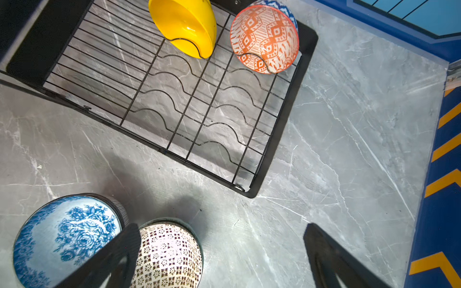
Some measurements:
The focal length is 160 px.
If the blue-and-white bowl at column 75, row 224 moves right, does it get farther from the gripper?
no
As the image shows it, is the blue-and-white bowl at column 75, row 224 left or right of the yellow bowl at column 185, row 19?
left
Determine whether a 100 mm forward translation of the gripper leaves the fingertips short of the point level with the yellow bowl at column 185, row 19.
yes
Answer down or up: on screen, which way is the blue-and-white bowl at column 75, row 224 from the yellow bowl at column 185, row 19?
down
